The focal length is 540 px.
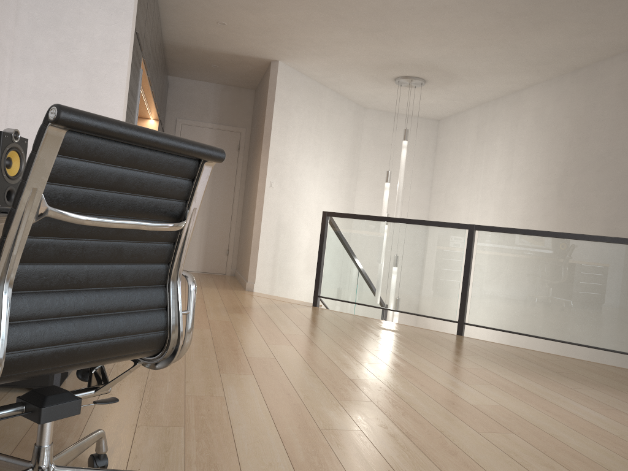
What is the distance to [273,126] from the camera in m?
6.34

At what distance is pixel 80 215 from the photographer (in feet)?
3.56

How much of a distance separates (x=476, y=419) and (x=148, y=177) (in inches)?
79.7

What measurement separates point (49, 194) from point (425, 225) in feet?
14.2

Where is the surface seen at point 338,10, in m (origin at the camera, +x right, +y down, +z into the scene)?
(0.21, -1.93, 4.68)

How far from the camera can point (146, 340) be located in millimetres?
1371

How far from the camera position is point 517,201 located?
20.6 ft

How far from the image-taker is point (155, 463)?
69.7 inches

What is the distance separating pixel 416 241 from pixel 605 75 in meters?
2.36

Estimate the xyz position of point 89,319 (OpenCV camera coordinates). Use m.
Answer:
(-0.51, 0.19, 1.23)

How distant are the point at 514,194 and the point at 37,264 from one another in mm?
6009

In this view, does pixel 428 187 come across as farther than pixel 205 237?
Yes

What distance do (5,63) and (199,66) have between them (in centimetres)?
422

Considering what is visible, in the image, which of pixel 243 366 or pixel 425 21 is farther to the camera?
pixel 425 21

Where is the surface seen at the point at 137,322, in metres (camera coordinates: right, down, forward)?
(-0.44, 0.21, 1.34)

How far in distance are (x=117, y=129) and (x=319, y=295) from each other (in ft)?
15.4

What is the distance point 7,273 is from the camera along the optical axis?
1039mm

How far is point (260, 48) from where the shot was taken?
5917mm

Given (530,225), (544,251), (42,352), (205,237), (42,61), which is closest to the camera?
(42,352)

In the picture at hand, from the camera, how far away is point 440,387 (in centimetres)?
307

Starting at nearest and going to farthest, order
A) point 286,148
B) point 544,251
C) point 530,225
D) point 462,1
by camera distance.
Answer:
point 462,1 < point 544,251 < point 530,225 < point 286,148

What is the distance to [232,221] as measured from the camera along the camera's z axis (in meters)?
7.82

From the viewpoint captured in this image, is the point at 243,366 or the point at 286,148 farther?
the point at 286,148
